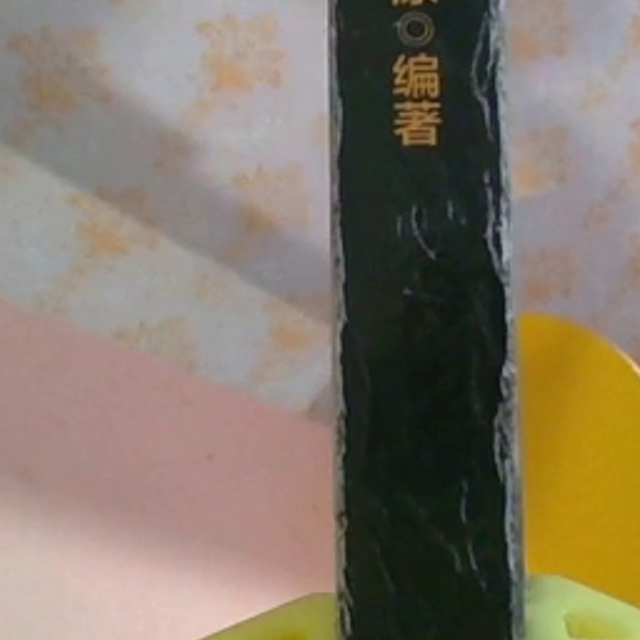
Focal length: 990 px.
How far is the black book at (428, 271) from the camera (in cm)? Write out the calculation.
Actual size ~ 1.2 cm
Edge pixels: (336, 273), (509, 271)
Apparent size = sqrt((509 - 336)**2 + (273 - 271)**2) = 173 px
Depth = focal length * actual size / apparent size = 990 * 1.2 / 173 = 6.9 cm
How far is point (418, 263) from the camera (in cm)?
6.7
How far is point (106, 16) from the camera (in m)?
0.51
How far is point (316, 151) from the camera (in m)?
0.60
